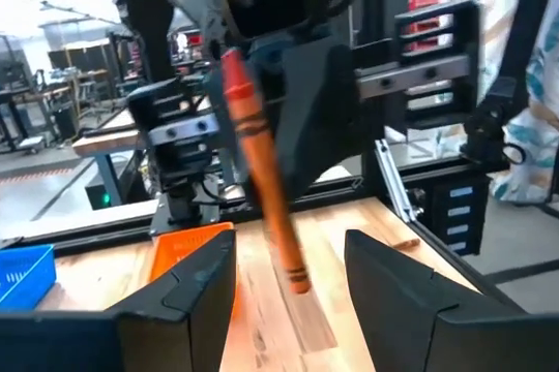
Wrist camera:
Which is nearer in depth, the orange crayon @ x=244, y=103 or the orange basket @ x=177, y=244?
That's the orange crayon.

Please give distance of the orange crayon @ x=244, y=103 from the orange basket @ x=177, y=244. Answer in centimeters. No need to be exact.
It's about 43cm.

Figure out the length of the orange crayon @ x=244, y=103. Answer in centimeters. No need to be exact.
9cm.

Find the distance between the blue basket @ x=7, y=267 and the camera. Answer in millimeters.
Around 532mm.

